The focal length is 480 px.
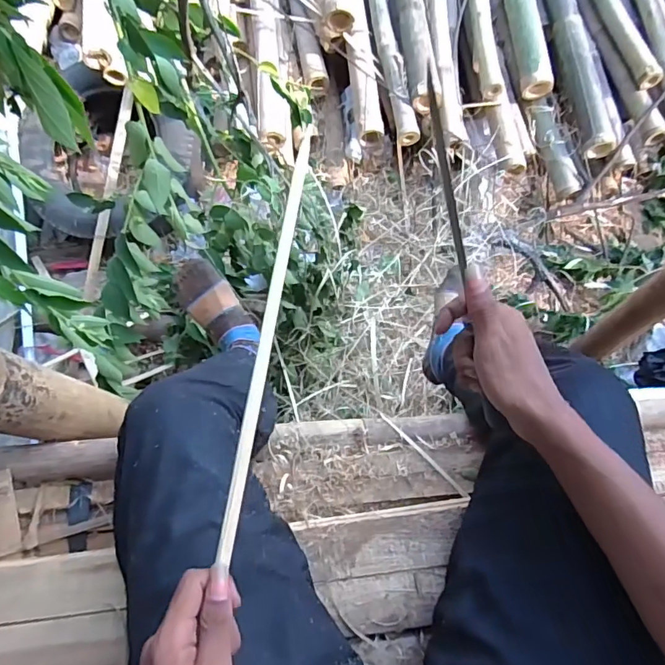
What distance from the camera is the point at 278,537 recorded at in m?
0.429

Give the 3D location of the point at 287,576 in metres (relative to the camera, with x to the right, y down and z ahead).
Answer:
(-0.037, 0.201, 0.396)

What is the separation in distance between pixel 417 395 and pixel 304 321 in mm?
360

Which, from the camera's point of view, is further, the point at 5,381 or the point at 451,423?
the point at 451,423

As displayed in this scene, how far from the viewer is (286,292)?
0.953 metres

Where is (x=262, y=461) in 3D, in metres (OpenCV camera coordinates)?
(-0.082, 0.152, 0.566)

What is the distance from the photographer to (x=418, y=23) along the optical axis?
131.0 centimetres

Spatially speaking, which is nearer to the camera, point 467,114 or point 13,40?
point 13,40

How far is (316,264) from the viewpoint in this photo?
990 millimetres

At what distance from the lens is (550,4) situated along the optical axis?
4.860 ft

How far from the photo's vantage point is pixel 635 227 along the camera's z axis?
144.7cm

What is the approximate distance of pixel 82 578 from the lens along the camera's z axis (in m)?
0.464

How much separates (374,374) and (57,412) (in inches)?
30.21

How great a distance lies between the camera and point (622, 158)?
4.453 feet

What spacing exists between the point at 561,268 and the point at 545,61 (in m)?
0.605

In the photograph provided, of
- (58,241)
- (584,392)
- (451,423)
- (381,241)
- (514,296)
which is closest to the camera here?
(584,392)

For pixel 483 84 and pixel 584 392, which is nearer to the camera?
pixel 584 392

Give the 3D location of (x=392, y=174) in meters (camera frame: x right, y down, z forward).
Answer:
(0.182, -0.476, 1.446)

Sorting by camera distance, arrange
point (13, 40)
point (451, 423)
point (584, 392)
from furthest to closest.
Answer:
point (451, 423) → point (584, 392) → point (13, 40)

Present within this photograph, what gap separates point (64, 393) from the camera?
1.767 ft

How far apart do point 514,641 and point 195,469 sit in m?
0.281

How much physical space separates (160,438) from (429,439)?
318 mm

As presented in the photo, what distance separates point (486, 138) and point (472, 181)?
0.550 feet
